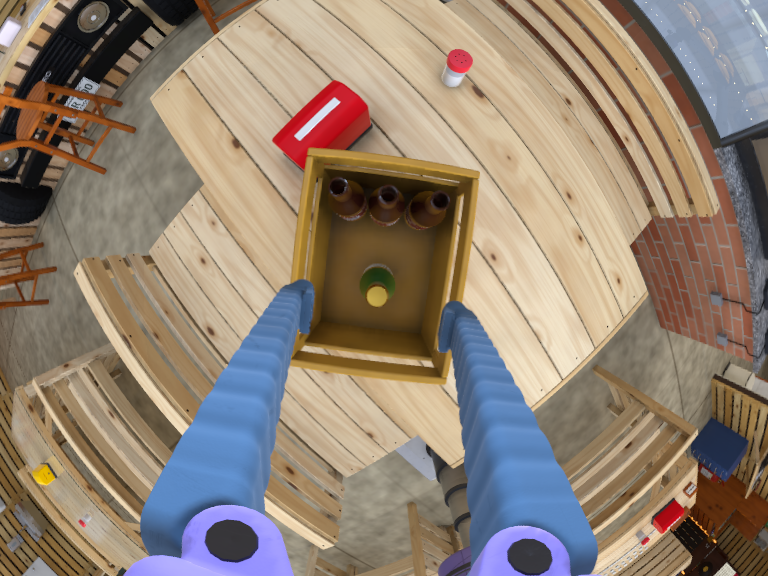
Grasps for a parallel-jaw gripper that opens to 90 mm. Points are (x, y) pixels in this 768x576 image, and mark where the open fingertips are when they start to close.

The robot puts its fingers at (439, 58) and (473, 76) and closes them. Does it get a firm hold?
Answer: Yes

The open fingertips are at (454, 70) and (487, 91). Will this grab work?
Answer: No

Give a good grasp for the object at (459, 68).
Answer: [[441, 59], [472, 73]]

